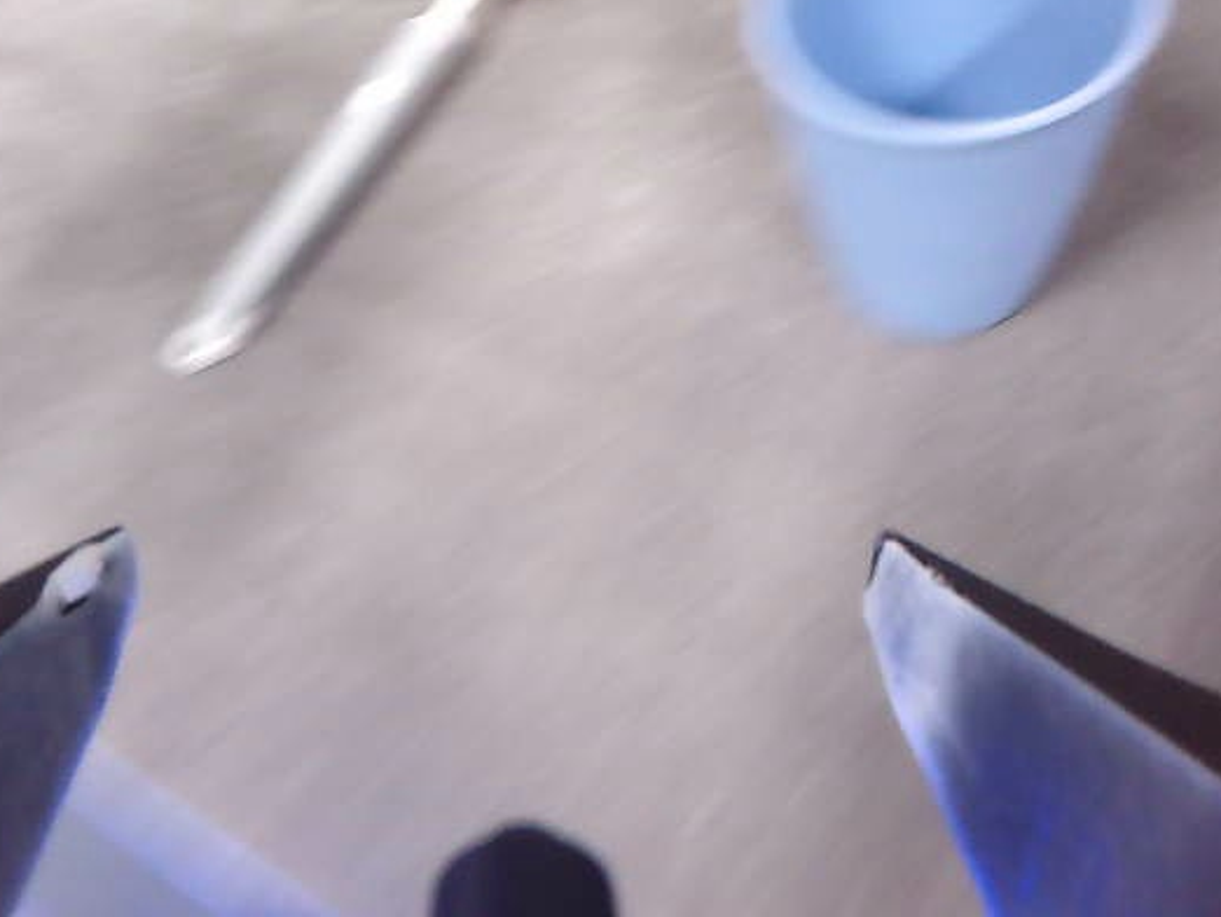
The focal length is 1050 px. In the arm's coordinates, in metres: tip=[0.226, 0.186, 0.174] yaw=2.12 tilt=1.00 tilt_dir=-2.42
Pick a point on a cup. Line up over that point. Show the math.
Cup: pixel (953, 26)
Spot straight below the gripper: (663, 820)
Error right in the image ≈ 0.096 m
Error up in the image ≈ 0.167 m
Image right, in the arm's axes = (cos(yaw), sin(yaw)) = (cos(2.12), sin(2.12)) = (-0.522, 0.853)
Image up, in the arm's axes = (-sin(yaw), cos(yaw)) = (-0.853, -0.522)
Move = error right * image right + error up * image up = 0.096 * (-0.522, 0.853) + 0.167 * (-0.853, -0.522) = (-0.193, -0.005) m
New position = tip + move = (0.226, 0.186) + (-0.193, -0.005) = (0.033, 0.181) m
Distance to move = sqrt((-0.193)^2 + (-0.005)^2) = 0.193 m
Lined up before the move (within 0.02 m)? 0.193 >= 0.02, so no
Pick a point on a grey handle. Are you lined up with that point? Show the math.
Grey handle: pixel (429, 45)
Spot straight below the gripper: (663, 820)
Error right in the image ≈ -0.067 m
Error up in the image ≈ 0.276 m
Image right, in the arm's axes = (cos(yaw), sin(yaw)) = (cos(2.12), sin(2.12)) = (-0.522, 0.853)
Image up, in the arm's axes = (-sin(yaw), cos(yaw)) = (-0.853, -0.522)
Move = error right * image right + error up * image up = -0.067 * (-0.522, 0.853) + 0.276 * (-0.853, -0.522) = (-0.200, -0.201) m
New position = tip + move = (0.226, 0.186) + (-0.200, -0.201) = (0.026, -0.015) m
Distance to move = sqrt((-0.200)^2 + (-0.201)^2) = 0.284 m
Lined up (within 0.02 m)? 0.284 >= 0.02, so no
